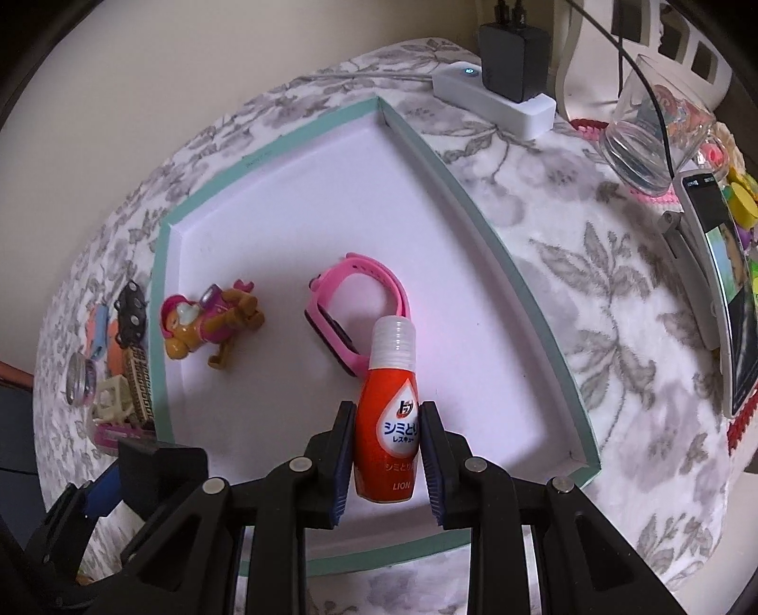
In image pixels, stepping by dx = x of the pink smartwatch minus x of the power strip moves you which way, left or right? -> left
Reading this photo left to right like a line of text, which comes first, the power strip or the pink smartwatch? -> the pink smartwatch
